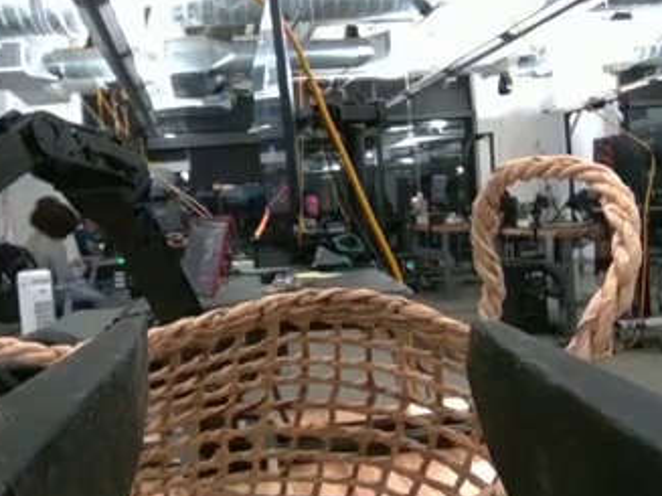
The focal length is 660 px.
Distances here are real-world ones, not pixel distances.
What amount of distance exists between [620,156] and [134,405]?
502.8 cm

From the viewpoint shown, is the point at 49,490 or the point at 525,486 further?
the point at 525,486

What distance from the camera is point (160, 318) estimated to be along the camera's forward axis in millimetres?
677

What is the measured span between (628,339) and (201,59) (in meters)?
3.731

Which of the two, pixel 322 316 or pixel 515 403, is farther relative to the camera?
pixel 322 316

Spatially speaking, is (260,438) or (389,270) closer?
(260,438)

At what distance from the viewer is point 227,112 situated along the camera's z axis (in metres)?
5.346

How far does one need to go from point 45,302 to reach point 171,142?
2.292 m

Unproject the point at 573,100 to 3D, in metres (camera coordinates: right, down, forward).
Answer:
(1.967, -1.214, 5.587)

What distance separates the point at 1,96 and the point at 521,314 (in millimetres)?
4461

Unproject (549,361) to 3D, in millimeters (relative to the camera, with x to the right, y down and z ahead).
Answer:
(28, 15, 90)

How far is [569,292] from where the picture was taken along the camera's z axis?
4929 mm

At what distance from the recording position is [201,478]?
1.317ft

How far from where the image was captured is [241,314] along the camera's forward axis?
0.417m

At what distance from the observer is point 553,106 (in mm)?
5611

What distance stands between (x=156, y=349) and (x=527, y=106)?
566.9cm

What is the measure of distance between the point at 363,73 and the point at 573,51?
170.7cm

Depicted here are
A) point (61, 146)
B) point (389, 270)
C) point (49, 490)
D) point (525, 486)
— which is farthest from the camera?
point (389, 270)

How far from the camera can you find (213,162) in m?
5.179

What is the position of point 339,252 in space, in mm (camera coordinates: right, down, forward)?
(14, 9, 1541)

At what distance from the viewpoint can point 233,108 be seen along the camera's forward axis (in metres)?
5.351

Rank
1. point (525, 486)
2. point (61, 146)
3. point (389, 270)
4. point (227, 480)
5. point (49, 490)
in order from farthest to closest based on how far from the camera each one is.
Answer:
point (389, 270) > point (61, 146) > point (227, 480) > point (525, 486) > point (49, 490)

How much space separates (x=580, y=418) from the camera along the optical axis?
79mm
